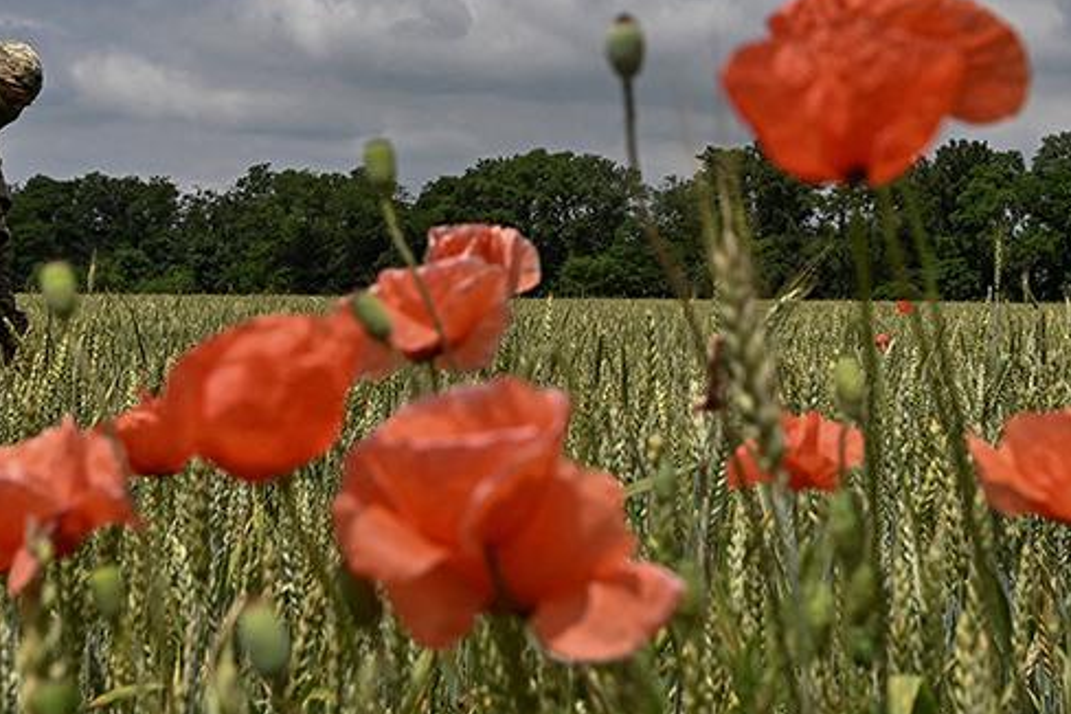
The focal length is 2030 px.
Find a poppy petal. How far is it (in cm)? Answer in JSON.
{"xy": [843, 102], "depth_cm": 58.7}
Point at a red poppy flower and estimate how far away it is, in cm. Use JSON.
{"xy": [497, 526], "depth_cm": 50.2}
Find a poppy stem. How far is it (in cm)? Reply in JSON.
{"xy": [955, 431], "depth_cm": 62.5}
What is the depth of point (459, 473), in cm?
48.7
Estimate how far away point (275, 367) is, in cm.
59.0
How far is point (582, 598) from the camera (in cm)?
50.0
